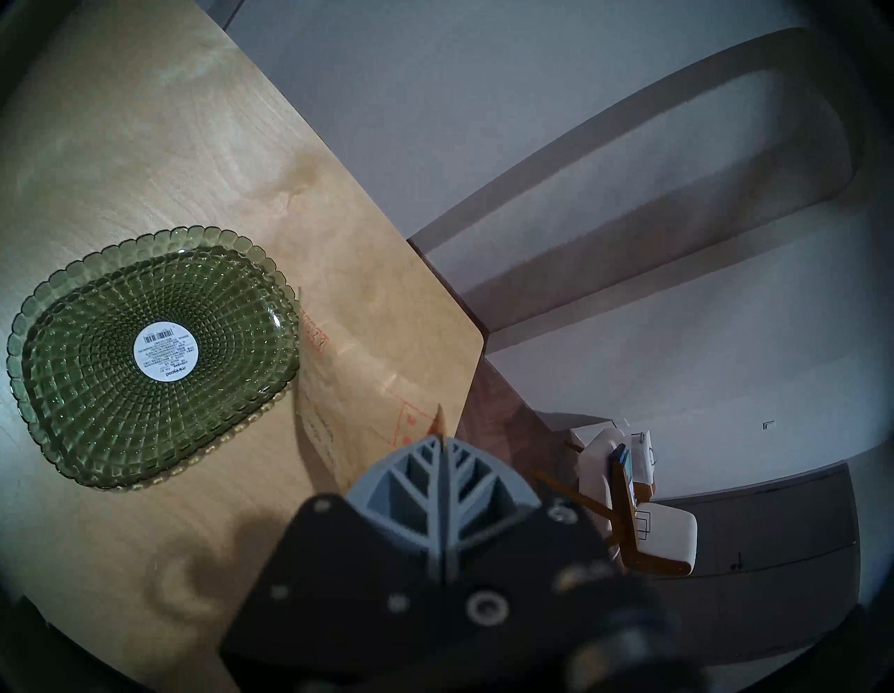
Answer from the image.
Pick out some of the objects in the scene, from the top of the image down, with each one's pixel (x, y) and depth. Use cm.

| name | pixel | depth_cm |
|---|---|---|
| green glass tray | [134, 359] | 20.5 |
| white chair | [592, 467] | 177.9 |
| white chair | [654, 538] | 162.7 |

